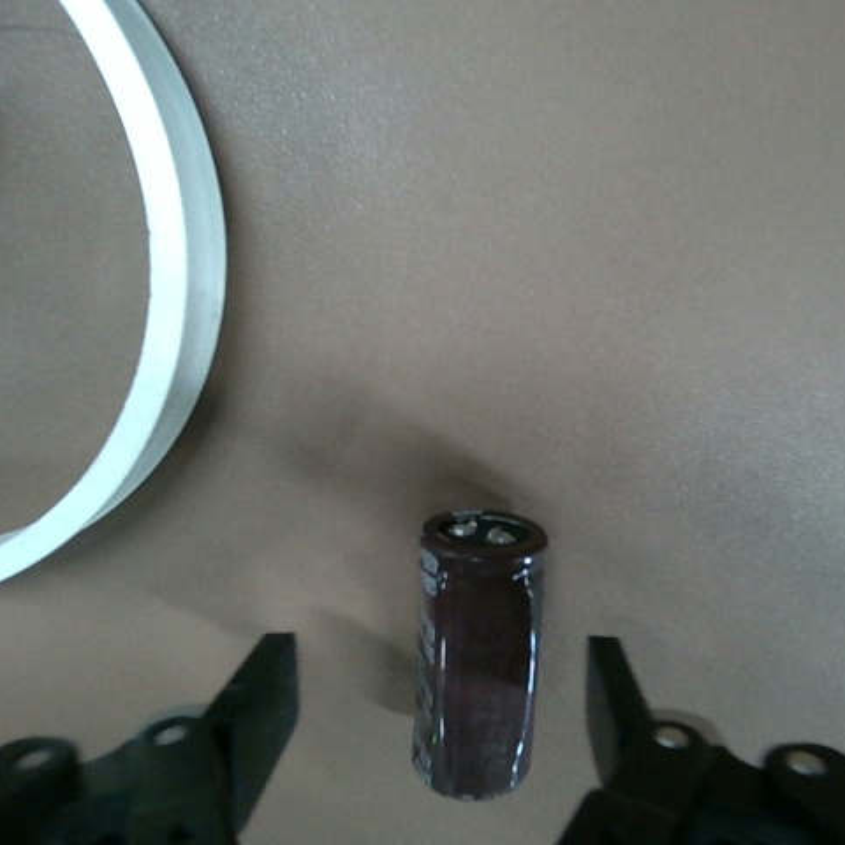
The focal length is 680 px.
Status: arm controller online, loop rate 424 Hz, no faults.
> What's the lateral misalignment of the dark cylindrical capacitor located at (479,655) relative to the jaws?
Right 10 mm
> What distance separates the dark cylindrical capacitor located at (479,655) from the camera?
About 148 mm
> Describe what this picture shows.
A dark brown cylindrical capacitor stands between two black gripper fingers, with part of a white ring at the upper left.
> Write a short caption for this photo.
Capacitor between open gripper fingers
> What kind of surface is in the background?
It is a plain, slightly shiny grey-brown surface.
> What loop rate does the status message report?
424 Hz
